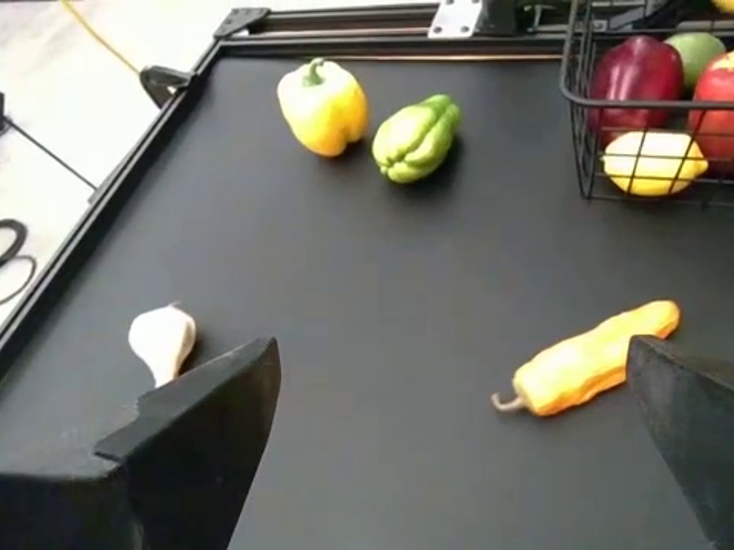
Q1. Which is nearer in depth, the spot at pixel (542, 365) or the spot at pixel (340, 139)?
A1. spot at pixel (542, 365)

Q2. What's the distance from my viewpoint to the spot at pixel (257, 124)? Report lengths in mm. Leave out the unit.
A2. 572

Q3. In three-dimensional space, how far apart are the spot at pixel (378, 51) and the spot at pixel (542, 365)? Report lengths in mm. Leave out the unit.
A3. 431

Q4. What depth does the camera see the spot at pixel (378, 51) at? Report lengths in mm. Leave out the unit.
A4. 580

